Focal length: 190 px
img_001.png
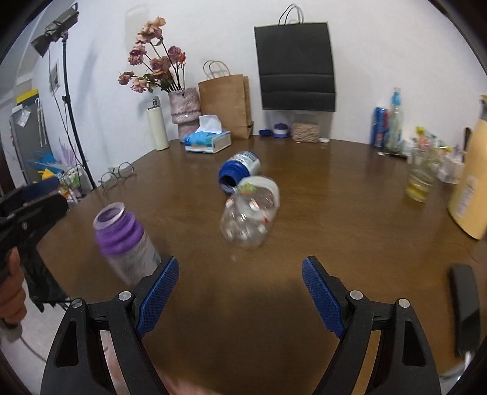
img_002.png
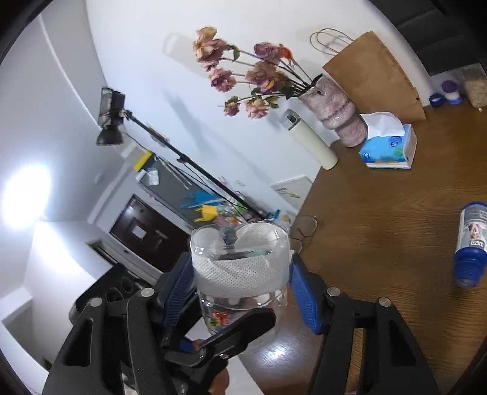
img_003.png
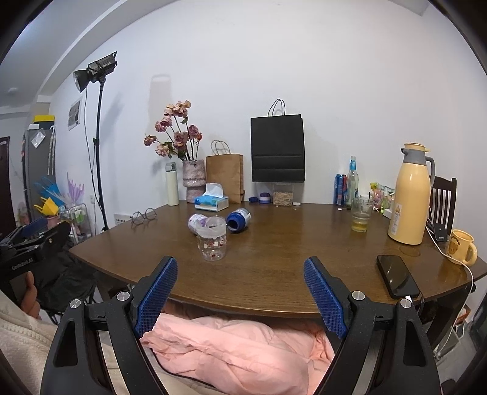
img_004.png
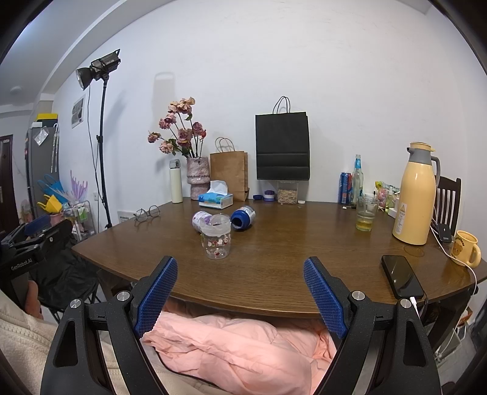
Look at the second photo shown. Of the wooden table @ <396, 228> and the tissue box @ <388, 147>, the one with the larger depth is the tissue box.
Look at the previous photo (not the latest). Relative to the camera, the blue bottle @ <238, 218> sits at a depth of 57.1 cm.
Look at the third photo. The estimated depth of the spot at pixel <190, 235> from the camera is 57.3 cm.
